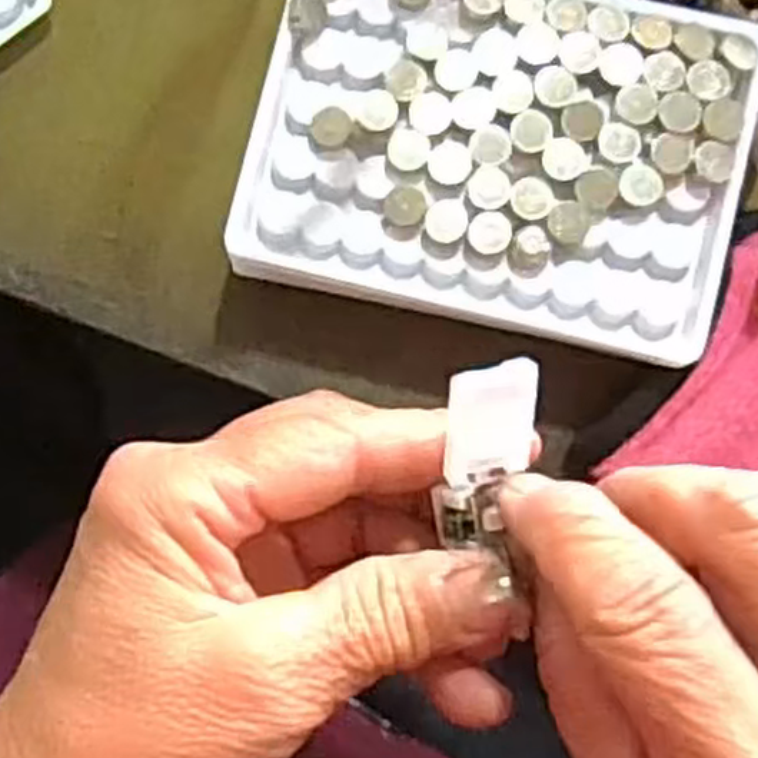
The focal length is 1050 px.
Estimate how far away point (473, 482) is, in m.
0.23
